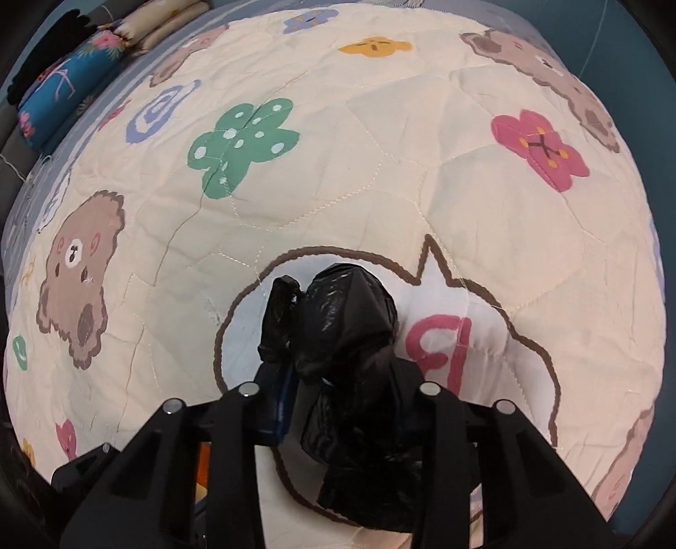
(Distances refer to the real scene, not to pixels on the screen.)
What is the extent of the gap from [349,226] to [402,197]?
0.109 feet

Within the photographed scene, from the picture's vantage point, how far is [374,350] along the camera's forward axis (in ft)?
0.282

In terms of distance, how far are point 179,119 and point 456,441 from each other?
1.035ft

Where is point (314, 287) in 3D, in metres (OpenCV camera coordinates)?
(-0.009, 0.005, 0.091)

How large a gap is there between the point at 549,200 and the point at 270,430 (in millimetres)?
183

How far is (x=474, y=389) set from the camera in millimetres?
97

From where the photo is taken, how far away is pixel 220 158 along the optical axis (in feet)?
0.529

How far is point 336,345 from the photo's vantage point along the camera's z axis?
3.12 inches

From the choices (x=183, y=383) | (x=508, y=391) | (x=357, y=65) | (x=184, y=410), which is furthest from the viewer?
(x=357, y=65)

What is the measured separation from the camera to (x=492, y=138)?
0.134 m

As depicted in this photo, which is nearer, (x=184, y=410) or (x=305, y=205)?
(x=184, y=410)

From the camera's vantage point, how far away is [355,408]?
7.8 cm

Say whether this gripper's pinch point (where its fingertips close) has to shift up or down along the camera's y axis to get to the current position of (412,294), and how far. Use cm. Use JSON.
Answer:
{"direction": "up", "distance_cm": 2.7}

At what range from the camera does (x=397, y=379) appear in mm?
83

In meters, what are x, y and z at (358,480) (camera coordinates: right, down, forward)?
(0.007, 0.075, 0.073)

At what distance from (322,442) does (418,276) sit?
3.33 inches

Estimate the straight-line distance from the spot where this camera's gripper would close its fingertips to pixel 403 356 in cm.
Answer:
3.3

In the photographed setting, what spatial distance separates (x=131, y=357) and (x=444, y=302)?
0.202 meters

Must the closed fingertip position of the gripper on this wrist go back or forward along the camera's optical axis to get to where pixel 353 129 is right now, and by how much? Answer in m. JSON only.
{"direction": "forward", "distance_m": 0.021}

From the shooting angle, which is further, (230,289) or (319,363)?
(230,289)

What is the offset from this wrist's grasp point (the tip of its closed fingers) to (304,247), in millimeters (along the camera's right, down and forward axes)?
(-19, -50, 3)

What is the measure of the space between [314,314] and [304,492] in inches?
3.89

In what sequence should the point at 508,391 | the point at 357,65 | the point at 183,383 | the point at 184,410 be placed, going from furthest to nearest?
1. the point at 357,65
2. the point at 183,383
3. the point at 508,391
4. the point at 184,410

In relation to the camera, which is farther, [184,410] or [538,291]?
[538,291]

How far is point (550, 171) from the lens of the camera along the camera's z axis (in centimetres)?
12.1

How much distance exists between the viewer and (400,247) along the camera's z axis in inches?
4.95

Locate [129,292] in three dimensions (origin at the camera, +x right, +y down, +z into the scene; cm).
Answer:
(-15.5, 1.4, 14.5)
